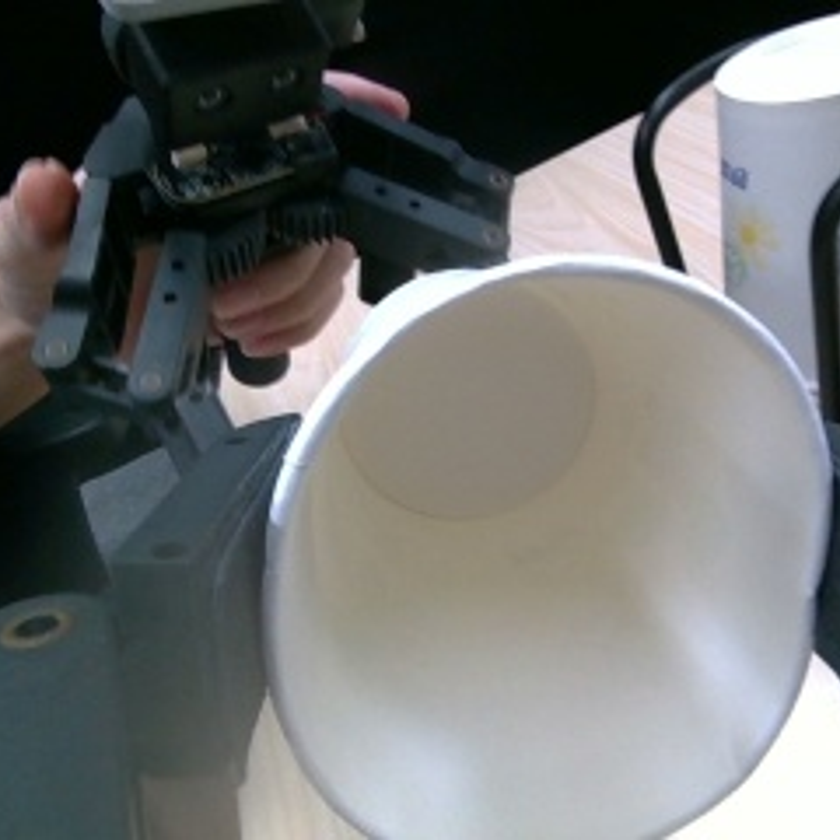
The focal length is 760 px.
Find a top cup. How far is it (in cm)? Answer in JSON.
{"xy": [838, 82], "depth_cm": 17.2}
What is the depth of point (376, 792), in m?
0.08
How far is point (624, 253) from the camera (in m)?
0.41
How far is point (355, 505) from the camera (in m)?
0.13
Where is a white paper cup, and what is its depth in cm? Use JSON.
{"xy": [551, 516], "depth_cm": 14.2}
